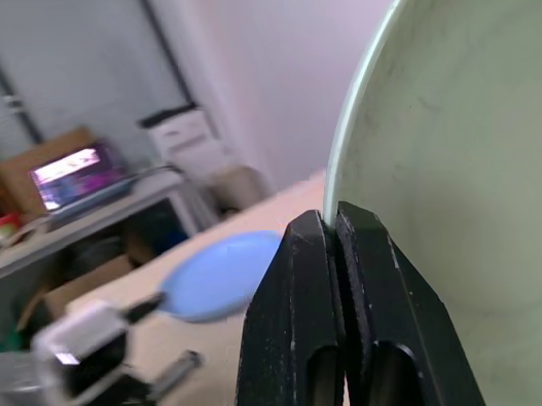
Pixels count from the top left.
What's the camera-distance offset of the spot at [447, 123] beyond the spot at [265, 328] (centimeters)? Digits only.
5.0
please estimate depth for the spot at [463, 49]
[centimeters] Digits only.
10.6
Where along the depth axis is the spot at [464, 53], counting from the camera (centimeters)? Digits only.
10.7
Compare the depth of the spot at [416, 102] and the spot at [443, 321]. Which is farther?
spot at [416, 102]
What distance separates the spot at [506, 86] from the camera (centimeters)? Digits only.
11.3
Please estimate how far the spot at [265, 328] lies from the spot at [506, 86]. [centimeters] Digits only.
10.0
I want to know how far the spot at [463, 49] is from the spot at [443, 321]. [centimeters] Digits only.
7.8
